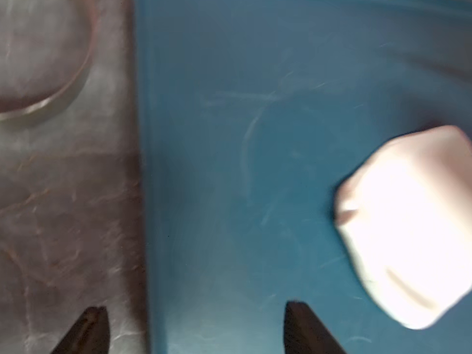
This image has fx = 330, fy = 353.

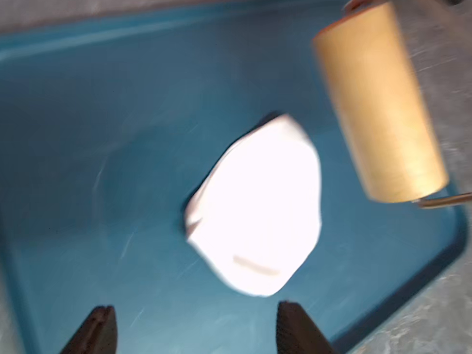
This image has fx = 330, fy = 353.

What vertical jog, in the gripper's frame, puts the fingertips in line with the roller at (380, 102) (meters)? up: 0.027
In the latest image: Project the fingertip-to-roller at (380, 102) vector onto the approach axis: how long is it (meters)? 0.090
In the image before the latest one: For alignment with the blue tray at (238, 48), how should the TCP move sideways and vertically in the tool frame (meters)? right: 0.025, up: 0.044
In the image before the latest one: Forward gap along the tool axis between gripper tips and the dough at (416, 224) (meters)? 0.093
